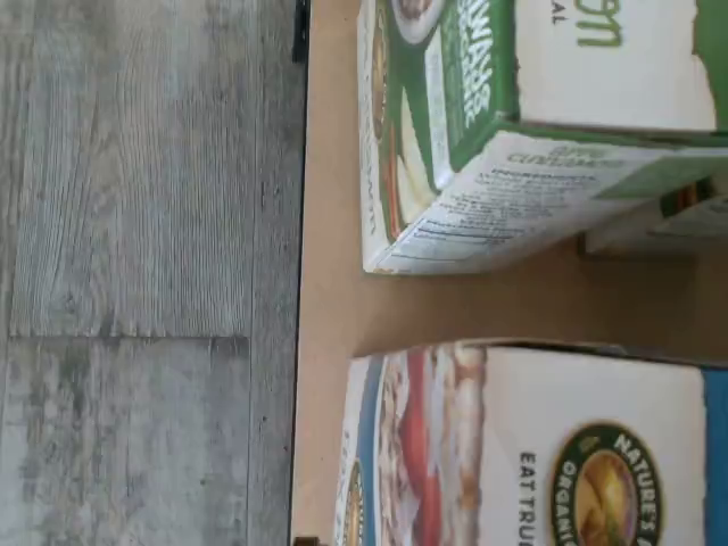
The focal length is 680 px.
Depth-wise, which is further back, the point at [61, 126] or the point at [605, 403]? Return JSON.
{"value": "point at [61, 126]"}

How far away does the point at [58, 192] sit from the point where this was shot? (Unit: inches) Return JSON.
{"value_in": 15.7}

From where this photo was taken, how far away is the point at [217, 142]? (Unit: inches) Return JSON.
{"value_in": 16.3}

Please tell me the depth of the point at [142, 48] as seen from the camera. (Unit: inches) Return JSON.
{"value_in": 16.4}

How far is the point at [75, 79] from where the picture was taken? (Unit: inches) Return JSON.
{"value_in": 16.1}

